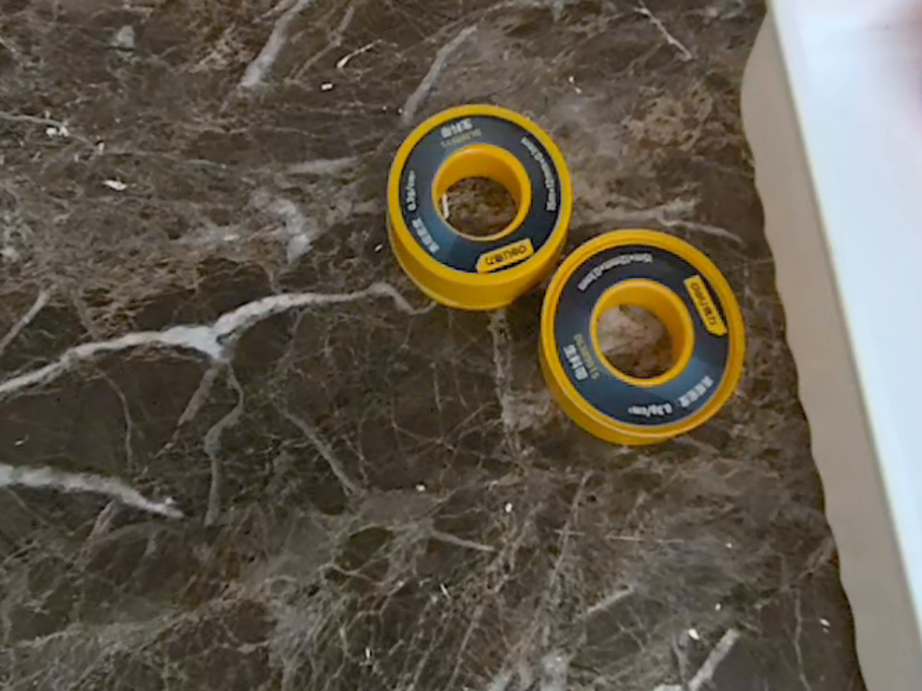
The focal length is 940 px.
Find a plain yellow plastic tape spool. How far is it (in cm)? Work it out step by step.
Pixel: (470, 271)
Endpoints: (479, 104), (479, 309)
Size in pixels = 309 - 104 = 205 px
Actual size ≈ 5.8 cm
Distance from the camera = focal length * actual size / size in pixels = 940 * 5.8 / 205 = 26.6 cm
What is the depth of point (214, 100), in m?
0.30
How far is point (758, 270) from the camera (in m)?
0.29
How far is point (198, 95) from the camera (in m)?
0.30
